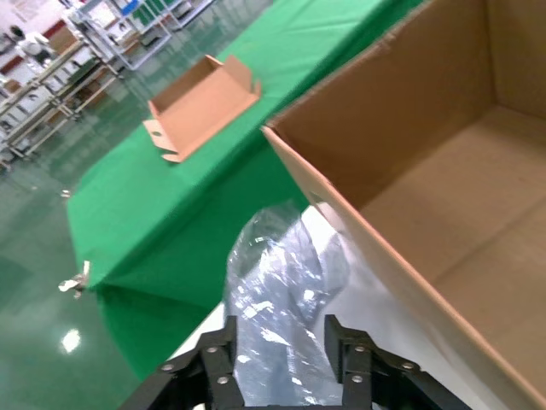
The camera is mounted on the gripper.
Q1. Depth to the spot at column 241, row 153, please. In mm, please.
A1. 698

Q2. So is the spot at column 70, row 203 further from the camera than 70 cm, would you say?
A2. yep

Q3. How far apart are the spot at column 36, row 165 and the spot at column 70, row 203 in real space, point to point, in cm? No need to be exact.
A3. 567

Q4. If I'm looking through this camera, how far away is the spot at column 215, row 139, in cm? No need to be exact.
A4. 76

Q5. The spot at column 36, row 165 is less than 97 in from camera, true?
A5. nope

